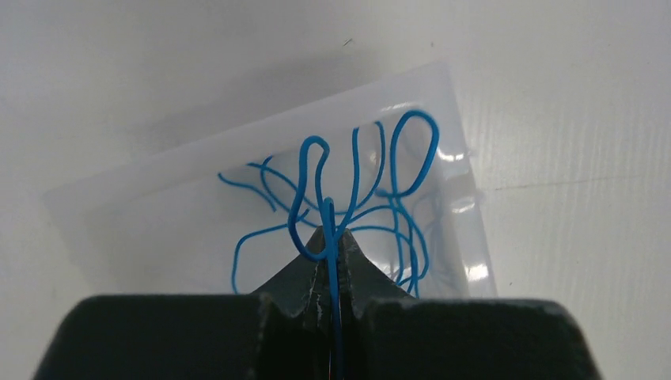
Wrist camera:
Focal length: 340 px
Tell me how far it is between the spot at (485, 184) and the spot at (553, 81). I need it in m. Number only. 0.061
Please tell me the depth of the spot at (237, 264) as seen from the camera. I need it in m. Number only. 0.190
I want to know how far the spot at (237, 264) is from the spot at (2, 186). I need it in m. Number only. 0.129
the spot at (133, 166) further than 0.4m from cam no
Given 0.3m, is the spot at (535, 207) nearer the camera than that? yes
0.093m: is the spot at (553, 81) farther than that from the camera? yes
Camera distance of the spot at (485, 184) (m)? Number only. 0.182
